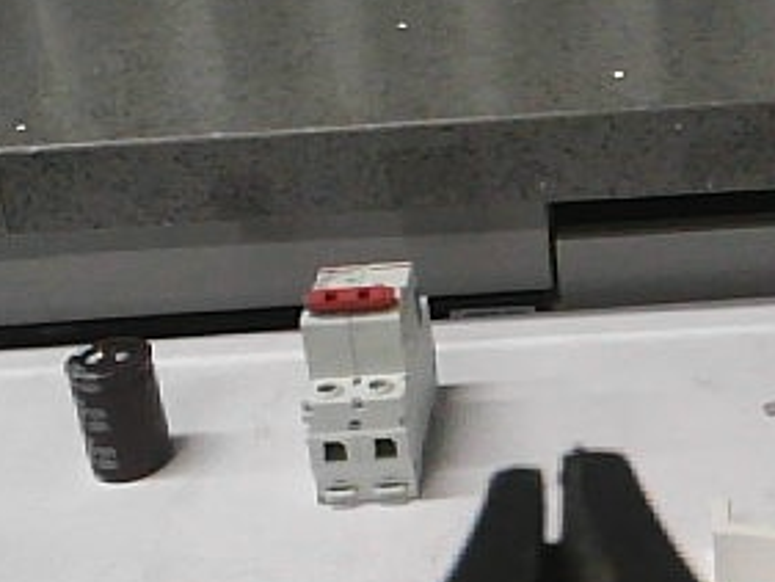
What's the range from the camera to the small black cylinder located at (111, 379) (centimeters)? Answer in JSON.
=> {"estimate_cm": 49.4}
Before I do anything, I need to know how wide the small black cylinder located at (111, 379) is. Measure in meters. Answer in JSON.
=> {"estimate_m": 0.029}
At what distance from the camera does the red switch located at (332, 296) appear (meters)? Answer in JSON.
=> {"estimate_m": 0.472}
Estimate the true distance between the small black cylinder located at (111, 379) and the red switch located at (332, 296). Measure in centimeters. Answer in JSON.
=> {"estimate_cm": 9.1}
